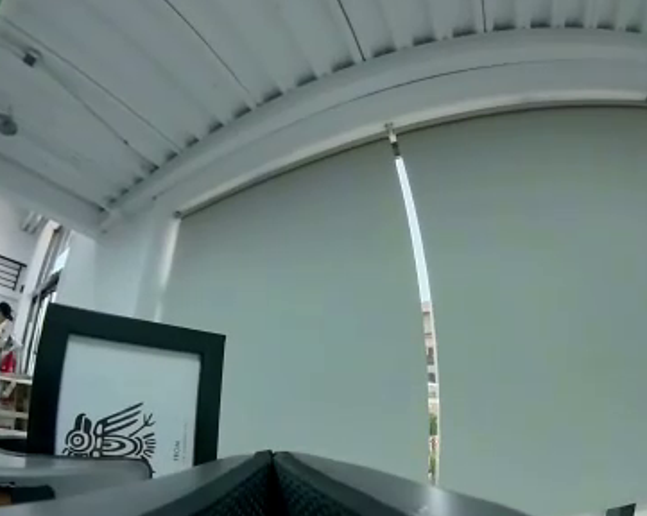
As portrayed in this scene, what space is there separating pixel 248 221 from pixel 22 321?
671.0 centimetres

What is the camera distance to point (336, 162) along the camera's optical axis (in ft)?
5.805

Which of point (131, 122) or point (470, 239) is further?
point (131, 122)

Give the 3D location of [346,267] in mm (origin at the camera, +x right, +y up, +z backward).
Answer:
(120, -49, -1410)

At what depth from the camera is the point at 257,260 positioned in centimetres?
165.5

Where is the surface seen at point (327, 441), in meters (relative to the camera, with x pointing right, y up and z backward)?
(0.044, -0.819, -1.045)

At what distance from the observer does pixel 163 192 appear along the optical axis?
7.138 feet

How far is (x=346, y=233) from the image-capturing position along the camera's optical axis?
4.919 ft

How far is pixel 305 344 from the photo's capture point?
130.0 centimetres

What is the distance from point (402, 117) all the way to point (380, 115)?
0.126m

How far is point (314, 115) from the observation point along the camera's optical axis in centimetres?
174.7

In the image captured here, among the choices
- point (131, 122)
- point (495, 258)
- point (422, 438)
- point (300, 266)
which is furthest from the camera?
point (131, 122)

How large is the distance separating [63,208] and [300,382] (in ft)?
9.909

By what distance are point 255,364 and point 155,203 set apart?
5.881 feet

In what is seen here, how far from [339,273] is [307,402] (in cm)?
66.9

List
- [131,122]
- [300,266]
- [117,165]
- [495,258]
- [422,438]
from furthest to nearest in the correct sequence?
1. [117,165]
2. [131,122]
3. [300,266]
4. [495,258]
5. [422,438]

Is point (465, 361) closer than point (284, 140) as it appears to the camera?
Yes

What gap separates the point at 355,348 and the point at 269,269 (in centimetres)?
70.0

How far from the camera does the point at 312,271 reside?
147.3 cm

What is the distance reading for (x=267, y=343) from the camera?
1.379 m

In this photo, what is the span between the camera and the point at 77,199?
2.278 meters

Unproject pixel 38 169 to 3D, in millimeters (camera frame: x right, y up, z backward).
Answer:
(-2693, 1071, -1803)
